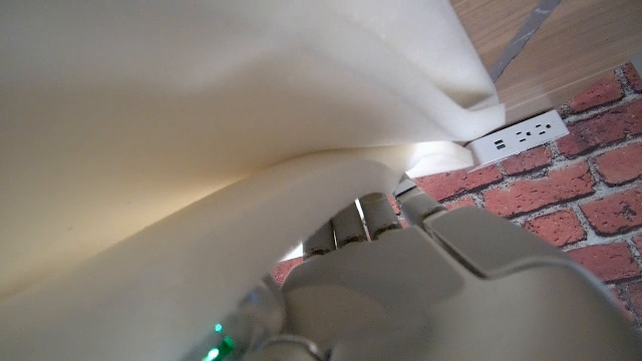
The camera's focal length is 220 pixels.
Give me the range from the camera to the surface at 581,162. 0.433 metres
